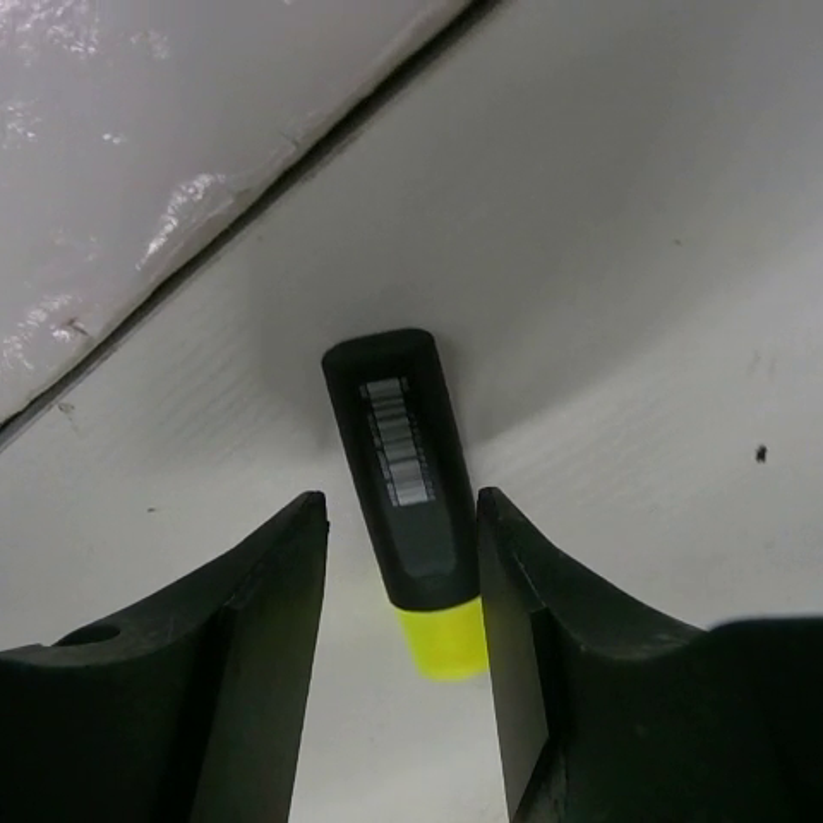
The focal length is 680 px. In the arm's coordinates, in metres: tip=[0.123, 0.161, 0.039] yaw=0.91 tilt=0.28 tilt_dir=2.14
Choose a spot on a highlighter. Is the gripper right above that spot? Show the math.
Highlighter: pixel (403, 463)
Where the gripper would land: (400, 493)
Gap right in the image ≈ 0.000 m
Gap up in the image ≈ 0.008 m
Image right, in the arm's axes = (cos(yaw), sin(yaw)) = (cos(0.91), sin(0.91)) = (0.614, 0.790)
Image up, in the arm's axes = (-sin(yaw), cos(yaw)) = (-0.790, 0.614)
Move = gap right × image right + gap up × image up = 0.000 × (0.614, 0.790) + 0.008 × (-0.790, 0.614) = (-0.006, 0.005) m
New position = tip + move = (0.123, 0.161) + (-0.006, 0.005) = (0.117, 0.166) m
Length of the move = √((-0.006)² + 0.005²) = 0.008 m
Lined up (within 0.02 m)? 0.008 < 0.02, so yes
